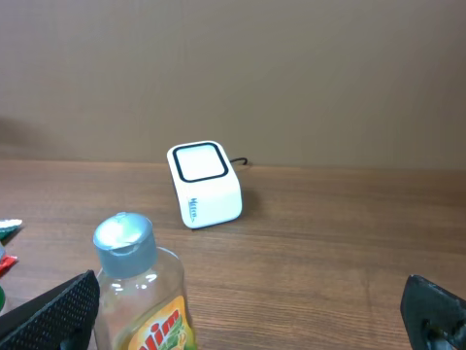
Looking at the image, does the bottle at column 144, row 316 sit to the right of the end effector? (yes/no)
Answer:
No.
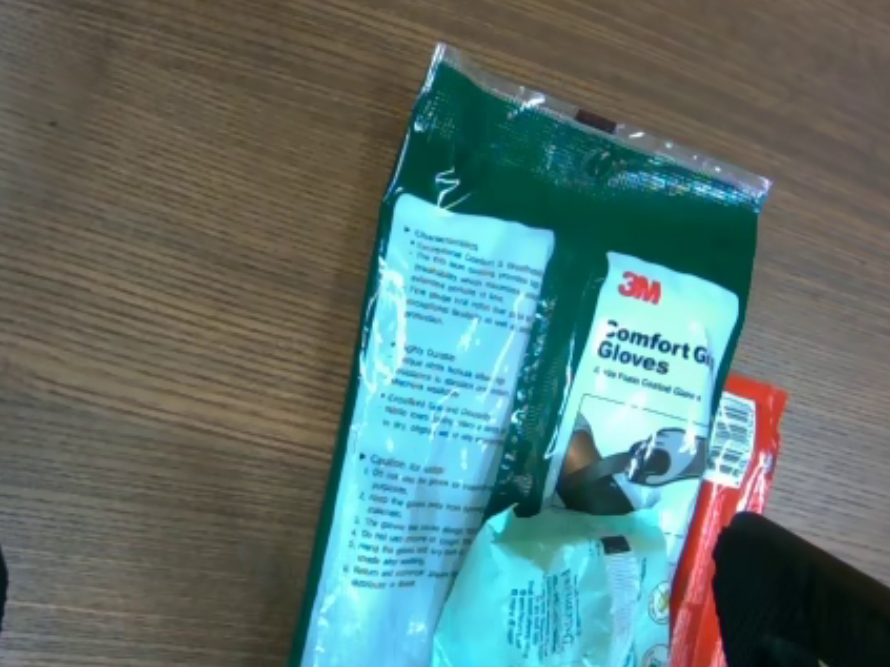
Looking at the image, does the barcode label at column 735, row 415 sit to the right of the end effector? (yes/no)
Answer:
Yes.
